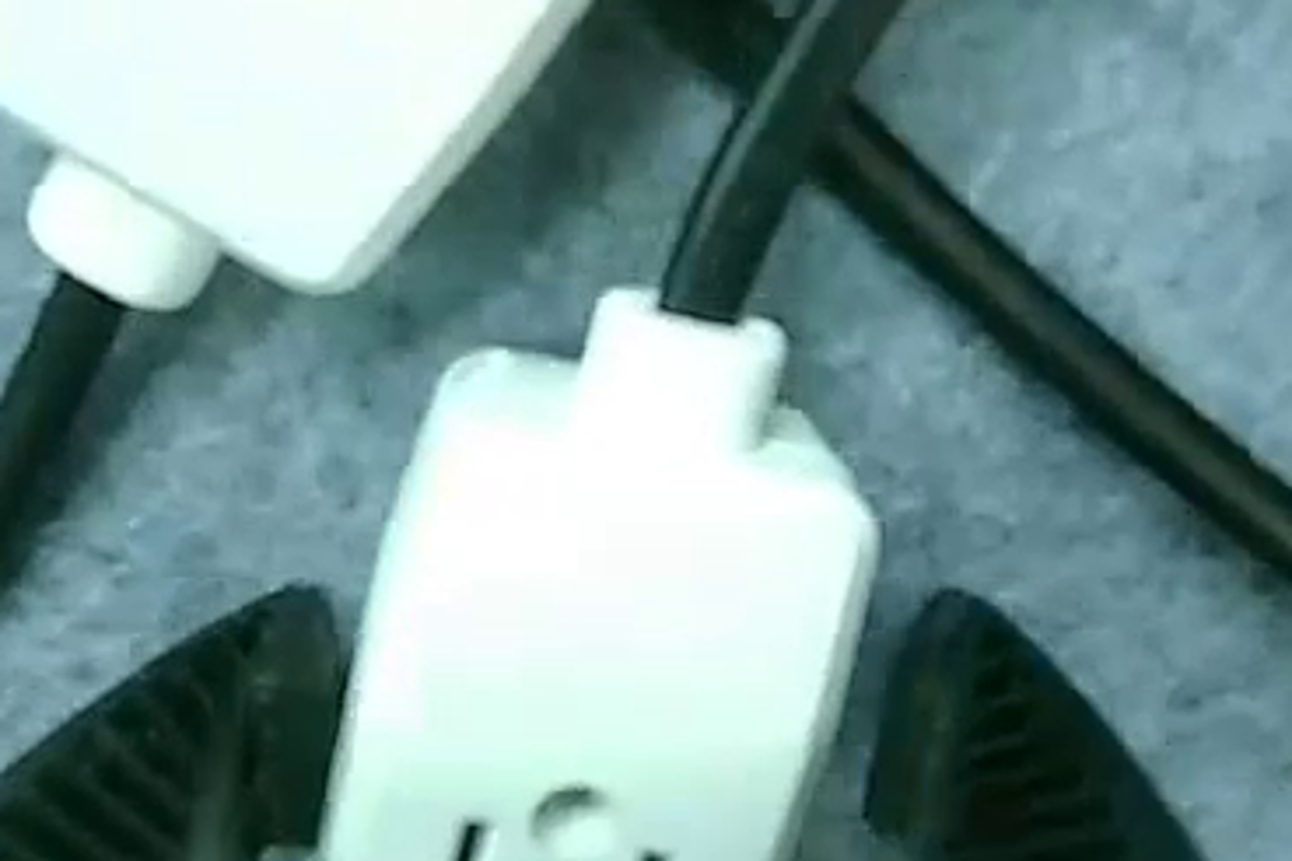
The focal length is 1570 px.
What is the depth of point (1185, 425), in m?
0.13
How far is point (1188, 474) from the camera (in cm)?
13.0
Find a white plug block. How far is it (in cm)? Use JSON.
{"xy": [607, 649], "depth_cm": 11.2}
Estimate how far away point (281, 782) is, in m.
0.11
